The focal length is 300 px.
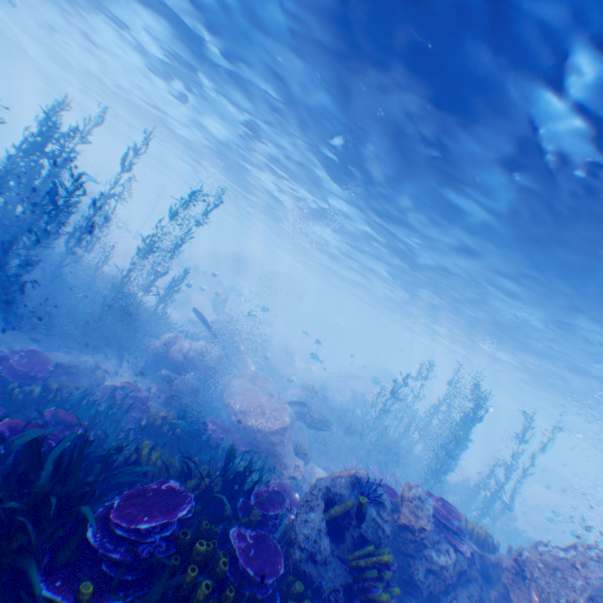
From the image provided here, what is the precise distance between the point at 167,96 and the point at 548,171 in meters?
21.8

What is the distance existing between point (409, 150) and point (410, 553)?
12.0 meters

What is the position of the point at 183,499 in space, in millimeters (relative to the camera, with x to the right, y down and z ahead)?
(-1624, 2724, 4141)

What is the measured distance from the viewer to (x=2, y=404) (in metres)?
6.47

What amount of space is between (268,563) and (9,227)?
13.1m

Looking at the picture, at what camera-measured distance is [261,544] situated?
4566mm

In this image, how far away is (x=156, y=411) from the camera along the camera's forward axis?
30.7 ft

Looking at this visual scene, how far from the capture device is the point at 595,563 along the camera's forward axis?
6852 mm

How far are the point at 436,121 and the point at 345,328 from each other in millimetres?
52620

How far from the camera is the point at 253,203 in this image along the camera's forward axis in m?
32.2

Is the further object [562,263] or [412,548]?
[562,263]

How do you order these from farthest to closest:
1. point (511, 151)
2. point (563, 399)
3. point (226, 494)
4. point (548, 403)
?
point (548, 403), point (563, 399), point (511, 151), point (226, 494)

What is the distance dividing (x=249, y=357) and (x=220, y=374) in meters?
4.23

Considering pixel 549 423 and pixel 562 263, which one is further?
pixel 549 423

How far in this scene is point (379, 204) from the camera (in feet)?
52.9

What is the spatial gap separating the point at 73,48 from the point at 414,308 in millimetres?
36216

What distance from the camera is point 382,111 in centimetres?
1009

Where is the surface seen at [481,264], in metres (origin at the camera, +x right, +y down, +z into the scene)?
(9.22, -1.90, 15.40)

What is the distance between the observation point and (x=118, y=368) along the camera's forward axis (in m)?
12.8

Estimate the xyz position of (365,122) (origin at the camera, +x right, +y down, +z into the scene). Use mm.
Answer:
(2337, -6560, 11078)

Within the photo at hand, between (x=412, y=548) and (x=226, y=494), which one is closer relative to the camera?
(x=226, y=494)

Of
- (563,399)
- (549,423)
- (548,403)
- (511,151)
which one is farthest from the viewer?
(549,423)

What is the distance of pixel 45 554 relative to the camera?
3652mm
